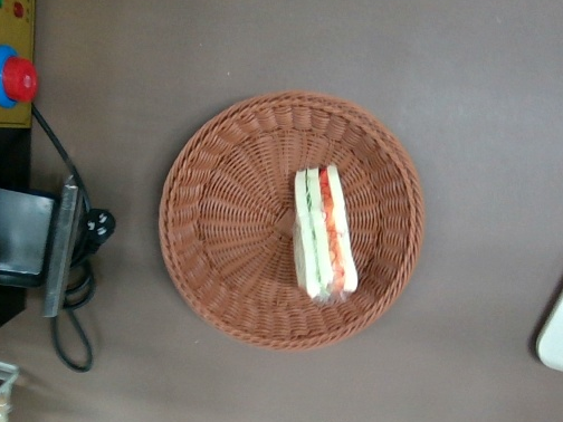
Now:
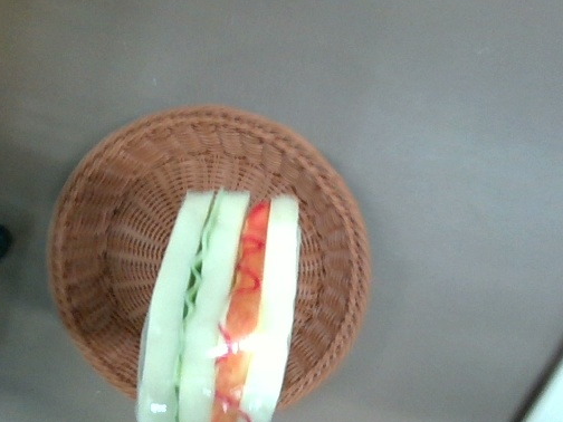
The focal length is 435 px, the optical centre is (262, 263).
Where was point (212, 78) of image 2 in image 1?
[277, 66]
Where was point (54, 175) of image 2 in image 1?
[147, 162]
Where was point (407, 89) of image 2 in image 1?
[439, 59]
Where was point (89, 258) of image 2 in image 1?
[188, 228]
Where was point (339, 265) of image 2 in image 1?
[397, 210]
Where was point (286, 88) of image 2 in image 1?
[339, 68]
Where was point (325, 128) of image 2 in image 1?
[374, 99]
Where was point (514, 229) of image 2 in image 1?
[531, 166]
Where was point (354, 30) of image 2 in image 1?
[393, 14]
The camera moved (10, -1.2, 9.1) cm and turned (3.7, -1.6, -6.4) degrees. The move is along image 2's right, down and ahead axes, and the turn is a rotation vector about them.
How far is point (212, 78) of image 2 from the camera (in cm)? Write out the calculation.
Match in image 1: (277, 66)
Lens distortion: small
With the camera's turn undone = (277, 66) rotated by (-3.7, 1.6, 6.4) degrees = (308, 102)
Parallax in x = 308 - 212 = 96 px
Pixels from centre = 308 - 262 = 46 px
Depth = (focal length · move right - pixels from centre · move ahead) / parallax = (435 · 10 - 46 · 9.1) / 96 = (4350 - 418.6) / 96 = 3931.4 / 96 = 41.0 cm
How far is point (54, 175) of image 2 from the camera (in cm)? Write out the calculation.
Match in image 1: (147, 162)
Lens distortion: small
With the camera's turn undone = (147, 162) rotated by (-3.7, 1.6, 6.4) degrees = (171, 181)
Parallax in x = 171 - 54 = 117 px
Pixels from centre = 171 - 262 = -91 px
Depth = (focal length · move right - pixels from centre · move ahead) / parallax = (435 · 10 - (-91) · 9.1) / 117 = (4350 - (-828.1)) / 117 = 5178.1 / 117 = 44.3 cm
